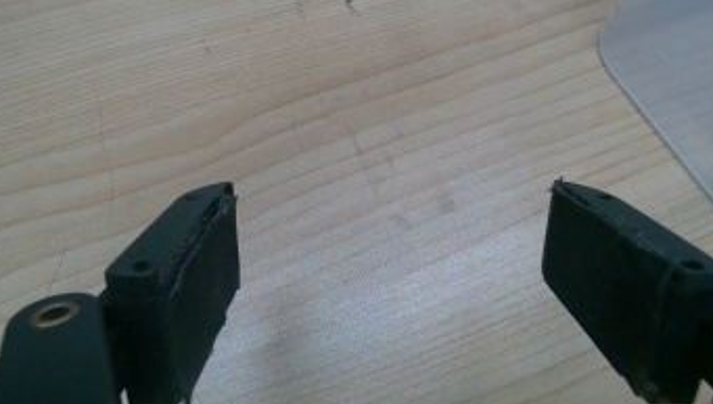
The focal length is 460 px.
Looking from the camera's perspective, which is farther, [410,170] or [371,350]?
[410,170]

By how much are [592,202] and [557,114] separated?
0.324 ft

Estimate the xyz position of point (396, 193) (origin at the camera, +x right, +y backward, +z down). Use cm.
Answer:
(1.4, -16.3, -0.3)

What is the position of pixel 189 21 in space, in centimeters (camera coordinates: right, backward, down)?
(-7.5, -19.8, -8.1)

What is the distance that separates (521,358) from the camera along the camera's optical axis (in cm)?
14.0

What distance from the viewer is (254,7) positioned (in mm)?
201

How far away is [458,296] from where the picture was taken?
14.8cm

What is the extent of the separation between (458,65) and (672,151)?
8.6 centimetres

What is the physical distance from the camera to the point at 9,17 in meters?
0.198

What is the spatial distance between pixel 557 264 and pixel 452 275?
0.171 feet

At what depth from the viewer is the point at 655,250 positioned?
0.240 feet

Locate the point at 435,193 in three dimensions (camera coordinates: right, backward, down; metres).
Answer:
(0.028, -0.163, -0.003)

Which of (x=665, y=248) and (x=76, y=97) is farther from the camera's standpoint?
(x=76, y=97)

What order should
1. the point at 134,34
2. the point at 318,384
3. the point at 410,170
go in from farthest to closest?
the point at 134,34, the point at 410,170, the point at 318,384

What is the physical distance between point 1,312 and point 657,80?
246 millimetres

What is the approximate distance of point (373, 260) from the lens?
15.3cm

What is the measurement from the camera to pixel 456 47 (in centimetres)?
19.1

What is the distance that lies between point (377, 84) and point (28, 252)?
0.141 metres

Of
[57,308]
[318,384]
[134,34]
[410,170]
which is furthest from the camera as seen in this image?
[134,34]

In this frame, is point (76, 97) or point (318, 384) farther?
point (76, 97)

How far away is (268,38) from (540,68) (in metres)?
0.115

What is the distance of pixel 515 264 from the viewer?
0.499 ft

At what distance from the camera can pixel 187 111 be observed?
178 millimetres
